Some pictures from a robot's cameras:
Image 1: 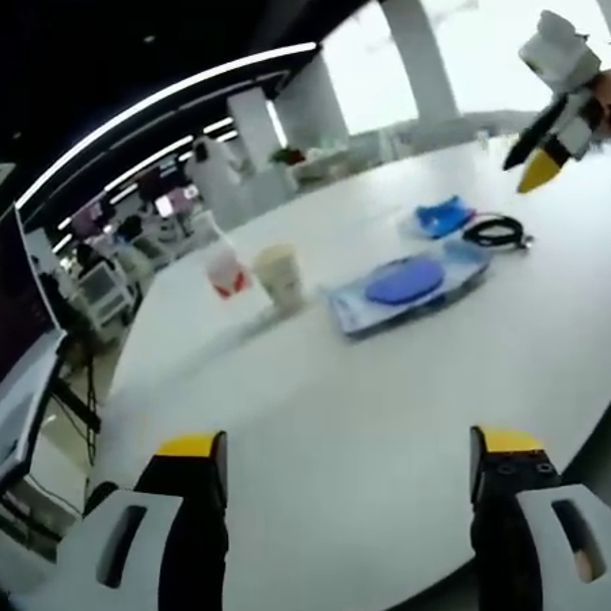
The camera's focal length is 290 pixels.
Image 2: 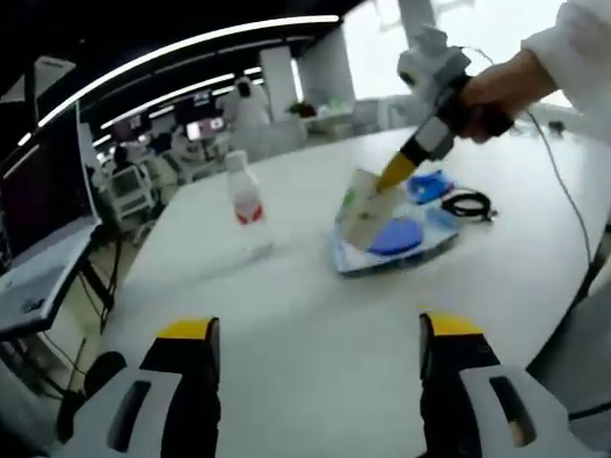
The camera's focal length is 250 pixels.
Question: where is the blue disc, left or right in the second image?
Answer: right

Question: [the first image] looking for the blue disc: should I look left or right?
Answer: right

